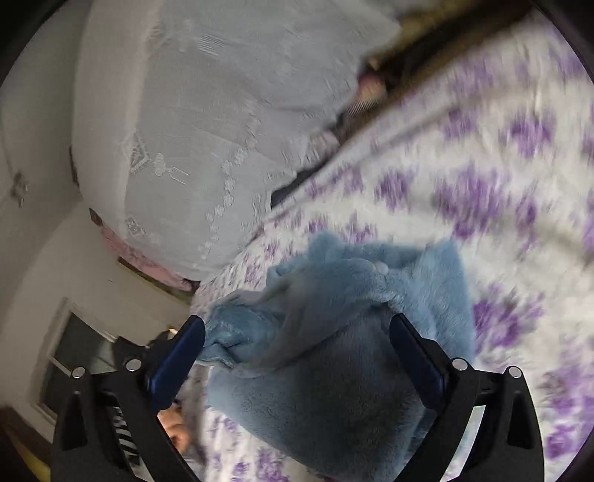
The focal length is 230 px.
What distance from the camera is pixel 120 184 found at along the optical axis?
0.746m

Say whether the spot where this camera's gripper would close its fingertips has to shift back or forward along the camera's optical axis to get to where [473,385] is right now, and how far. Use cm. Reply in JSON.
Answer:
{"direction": "back", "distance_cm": 7.9}

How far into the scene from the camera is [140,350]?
26.0cm

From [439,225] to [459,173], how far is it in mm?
49

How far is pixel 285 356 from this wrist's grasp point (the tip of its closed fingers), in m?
0.030

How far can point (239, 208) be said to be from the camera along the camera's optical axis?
725 mm

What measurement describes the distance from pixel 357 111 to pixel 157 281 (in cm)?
187.8

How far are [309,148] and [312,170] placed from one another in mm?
65

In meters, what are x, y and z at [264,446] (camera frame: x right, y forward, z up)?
(-0.037, 0.179, -0.206)

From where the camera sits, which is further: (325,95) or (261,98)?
(261,98)

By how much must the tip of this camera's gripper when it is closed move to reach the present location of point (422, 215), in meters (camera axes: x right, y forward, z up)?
(0.108, 0.050, 0.070)

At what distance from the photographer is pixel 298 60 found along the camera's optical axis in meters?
0.323

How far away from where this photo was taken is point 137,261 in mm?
1520

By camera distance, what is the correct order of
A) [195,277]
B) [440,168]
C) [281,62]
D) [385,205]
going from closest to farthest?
[440,168] < [385,205] < [281,62] < [195,277]

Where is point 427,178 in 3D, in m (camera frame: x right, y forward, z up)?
(0.116, 0.177, 0.068)

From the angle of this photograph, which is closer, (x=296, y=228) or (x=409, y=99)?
(x=409, y=99)

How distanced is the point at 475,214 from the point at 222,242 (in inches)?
33.75

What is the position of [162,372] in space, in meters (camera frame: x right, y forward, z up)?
(-0.051, 0.066, -0.044)

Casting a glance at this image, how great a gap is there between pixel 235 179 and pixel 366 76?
46.0 cm

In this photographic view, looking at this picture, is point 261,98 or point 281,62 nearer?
point 281,62

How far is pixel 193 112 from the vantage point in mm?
491

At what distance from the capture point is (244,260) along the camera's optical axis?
0.634m

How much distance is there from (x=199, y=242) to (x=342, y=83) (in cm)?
80.2

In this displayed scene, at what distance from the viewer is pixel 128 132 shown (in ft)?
1.854

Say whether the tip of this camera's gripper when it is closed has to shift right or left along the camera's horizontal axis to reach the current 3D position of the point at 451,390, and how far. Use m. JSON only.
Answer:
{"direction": "right", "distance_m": 0.051}

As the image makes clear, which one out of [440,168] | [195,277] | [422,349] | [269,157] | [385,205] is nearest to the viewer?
[422,349]

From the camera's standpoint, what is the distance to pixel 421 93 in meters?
0.215
